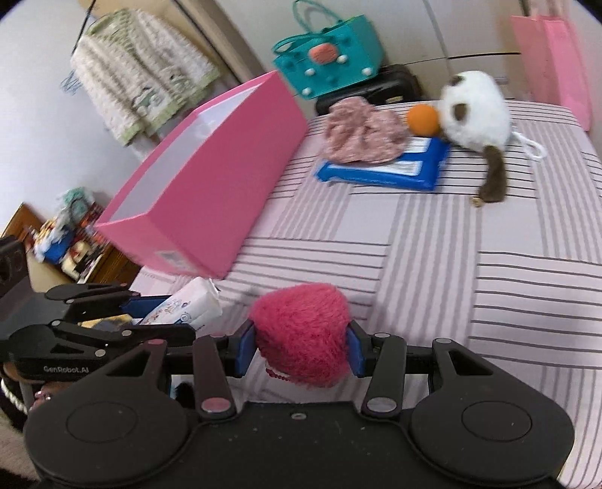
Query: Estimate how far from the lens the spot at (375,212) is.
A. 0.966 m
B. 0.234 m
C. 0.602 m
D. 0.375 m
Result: B
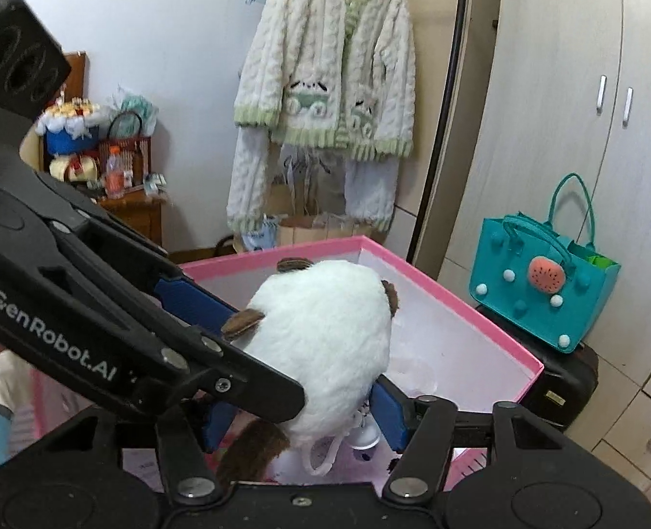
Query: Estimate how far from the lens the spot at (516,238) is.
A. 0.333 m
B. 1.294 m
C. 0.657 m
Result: C
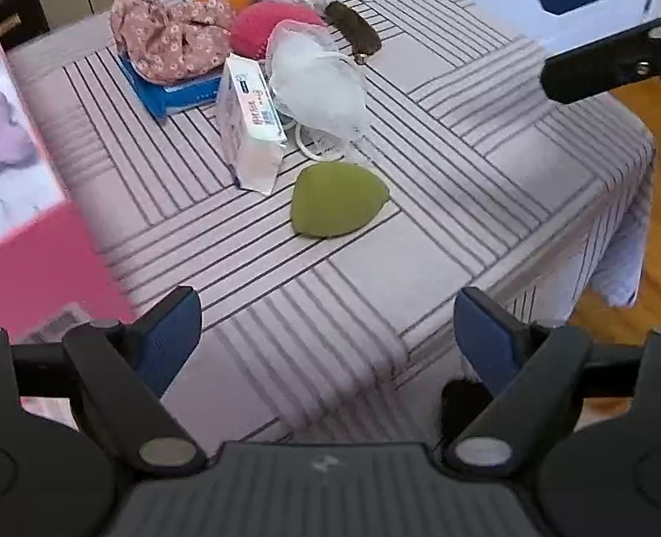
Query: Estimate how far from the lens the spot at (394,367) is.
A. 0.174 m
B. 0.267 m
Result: B
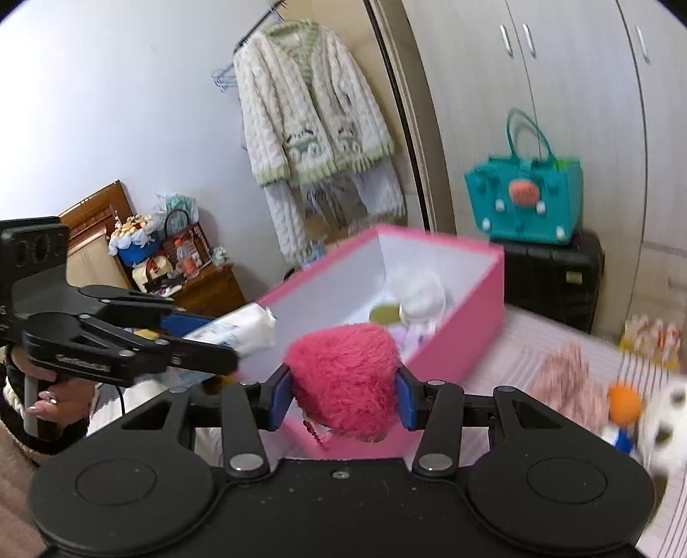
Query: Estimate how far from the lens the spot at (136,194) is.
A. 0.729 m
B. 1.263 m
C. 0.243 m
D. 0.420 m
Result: B
